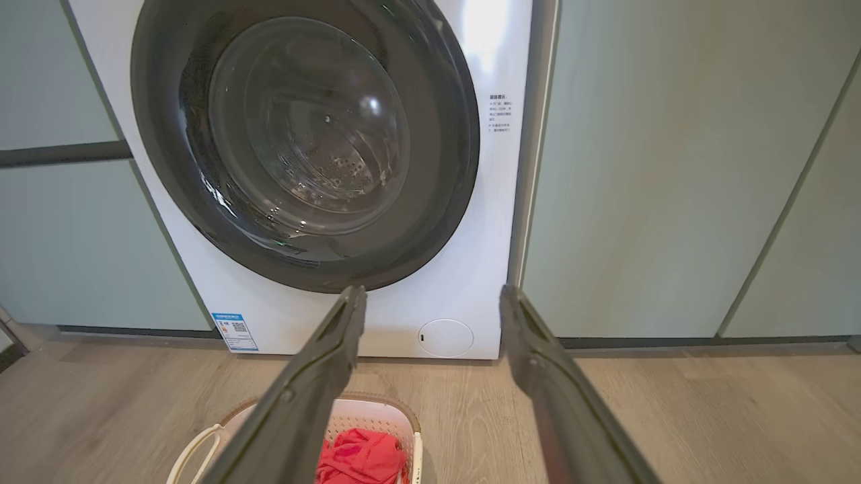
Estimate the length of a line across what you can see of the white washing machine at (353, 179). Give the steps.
Real span ≈ 60.0 cm
Edge pixels: (143, 179), (516, 179)
Apparent span = 516 - 143 = 373 px
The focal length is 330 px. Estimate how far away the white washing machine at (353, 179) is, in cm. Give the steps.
Distance from the camera = focal length × real span / apparent span = 330 × 60.0 / 373 = 53.1 cm
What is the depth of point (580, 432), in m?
0.063
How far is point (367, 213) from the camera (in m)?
0.547
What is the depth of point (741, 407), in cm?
59.5
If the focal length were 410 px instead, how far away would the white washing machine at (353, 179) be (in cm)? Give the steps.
Distance from the camera = focal length × real span / apparent span = 410 × 60.0 / 373 = 66.0 cm
